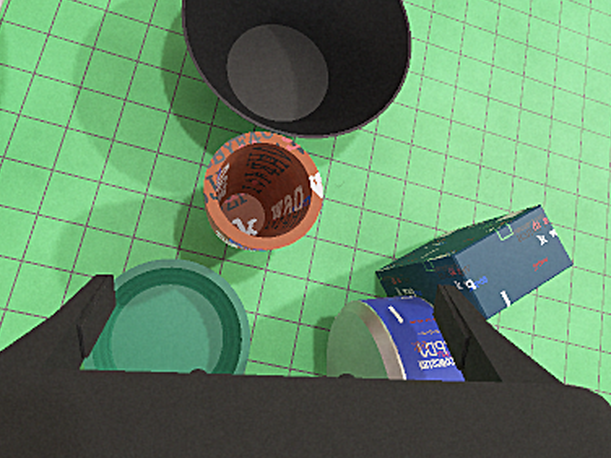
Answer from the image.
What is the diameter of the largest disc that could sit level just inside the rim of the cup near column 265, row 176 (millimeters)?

approx. 39 millimetres

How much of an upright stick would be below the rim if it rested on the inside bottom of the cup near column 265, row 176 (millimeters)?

approx. 56 millimetres

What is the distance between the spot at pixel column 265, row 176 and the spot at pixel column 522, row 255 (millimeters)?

approx. 116 millimetres

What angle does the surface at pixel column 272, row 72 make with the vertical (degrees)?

approx. 90°

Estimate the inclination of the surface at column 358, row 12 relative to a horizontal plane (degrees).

approx. 62°

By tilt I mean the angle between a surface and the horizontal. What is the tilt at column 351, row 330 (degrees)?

approx. 90°

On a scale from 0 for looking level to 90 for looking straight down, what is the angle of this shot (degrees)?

approx. 71°

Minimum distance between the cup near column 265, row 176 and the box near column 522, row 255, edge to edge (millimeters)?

approx. 53 millimetres

